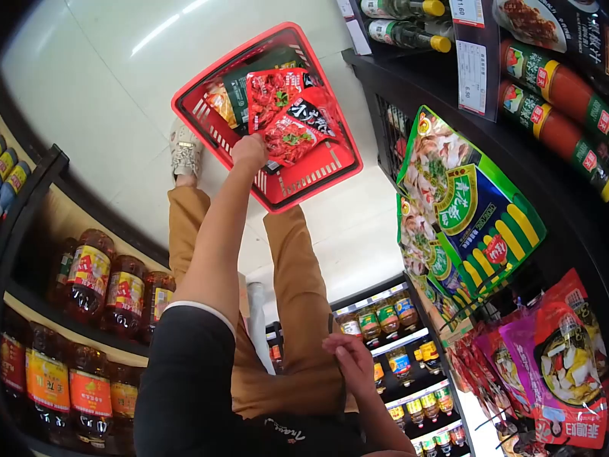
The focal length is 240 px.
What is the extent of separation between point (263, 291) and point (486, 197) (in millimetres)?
1233

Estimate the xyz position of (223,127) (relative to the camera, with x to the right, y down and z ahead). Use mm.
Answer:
(-198, -242, 504)

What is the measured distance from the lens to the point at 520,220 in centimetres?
18.3

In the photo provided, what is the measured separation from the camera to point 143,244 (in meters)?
0.77

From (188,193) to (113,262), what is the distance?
434 mm

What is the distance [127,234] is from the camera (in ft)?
2.31

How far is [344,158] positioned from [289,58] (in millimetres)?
307

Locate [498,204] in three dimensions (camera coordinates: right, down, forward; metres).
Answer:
(0.231, -0.030, 0.210)

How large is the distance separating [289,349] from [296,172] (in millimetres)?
489

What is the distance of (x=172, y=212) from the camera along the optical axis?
22.63 inches

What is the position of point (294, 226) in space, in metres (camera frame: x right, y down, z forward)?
(-0.030, -0.005, 0.750)

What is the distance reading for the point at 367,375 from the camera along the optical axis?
342 mm

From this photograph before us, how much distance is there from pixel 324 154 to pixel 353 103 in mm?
222

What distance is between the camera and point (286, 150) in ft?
2.01

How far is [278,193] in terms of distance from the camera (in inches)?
26.69

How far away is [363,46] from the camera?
414mm

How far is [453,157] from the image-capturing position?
0.844 feet
